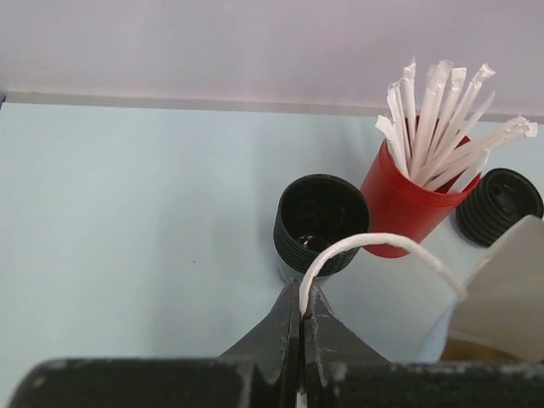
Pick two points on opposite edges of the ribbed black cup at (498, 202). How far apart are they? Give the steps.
Actual size ≈ 10.7 cm
Opposite edges: (458, 225), (532, 185)
Size in pixels = √((532 − 458)² + (225 − 185)²) = 84 px
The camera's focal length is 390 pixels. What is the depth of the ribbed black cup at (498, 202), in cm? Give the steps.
Distance from the camera = focal length × actual size ÷ size in pixels = 390 × 10.7 ÷ 84 = 49.7 cm
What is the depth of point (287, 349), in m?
0.083
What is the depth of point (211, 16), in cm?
47.2
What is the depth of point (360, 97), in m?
0.624
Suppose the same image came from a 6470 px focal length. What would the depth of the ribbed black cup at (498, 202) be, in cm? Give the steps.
Distance from the camera = focal length × actual size ÷ size in pixels = 6470 × 10.7 ÷ 84 = 824.2 cm
